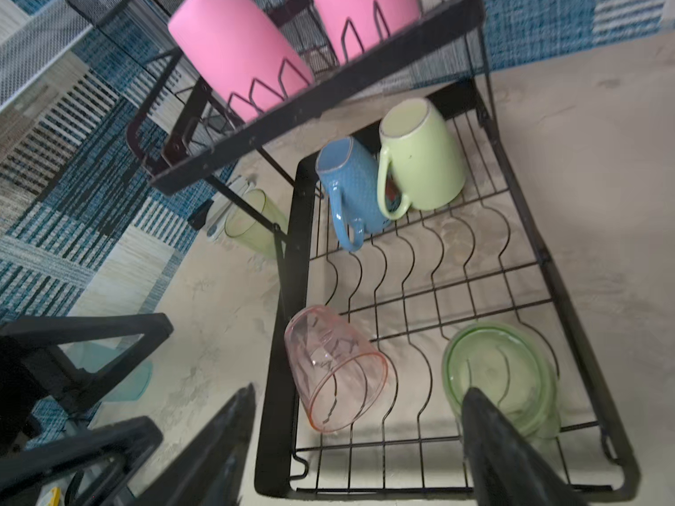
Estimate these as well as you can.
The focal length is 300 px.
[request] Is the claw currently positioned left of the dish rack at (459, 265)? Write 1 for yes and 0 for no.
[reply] 1
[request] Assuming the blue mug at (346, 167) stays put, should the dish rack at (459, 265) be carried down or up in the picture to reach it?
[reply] up
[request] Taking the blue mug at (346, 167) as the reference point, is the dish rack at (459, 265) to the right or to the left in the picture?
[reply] right
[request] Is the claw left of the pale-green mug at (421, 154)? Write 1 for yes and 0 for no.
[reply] 1
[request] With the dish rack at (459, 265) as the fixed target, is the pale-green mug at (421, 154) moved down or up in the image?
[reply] down
